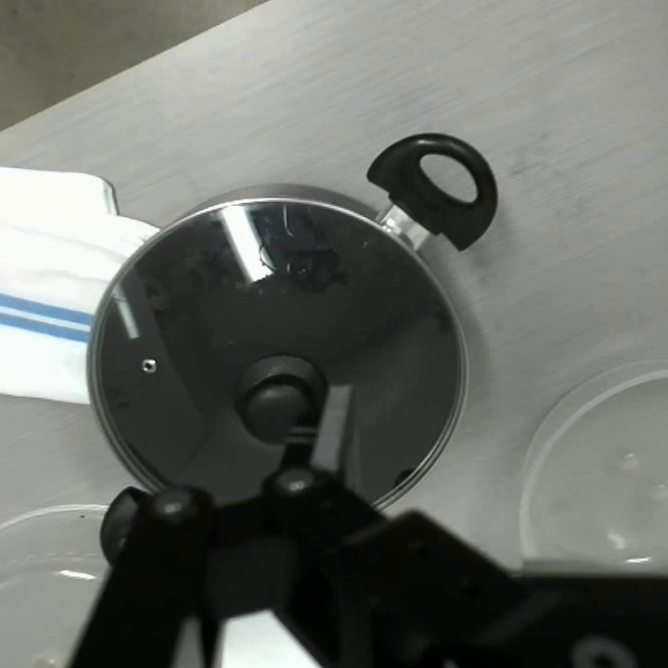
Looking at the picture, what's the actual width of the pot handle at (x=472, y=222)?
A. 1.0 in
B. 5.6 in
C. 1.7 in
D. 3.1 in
D
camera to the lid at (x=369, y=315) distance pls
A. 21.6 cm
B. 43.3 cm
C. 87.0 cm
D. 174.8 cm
B
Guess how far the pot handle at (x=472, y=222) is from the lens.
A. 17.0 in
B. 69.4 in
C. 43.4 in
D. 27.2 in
A
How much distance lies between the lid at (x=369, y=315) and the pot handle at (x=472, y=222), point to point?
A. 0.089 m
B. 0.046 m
A
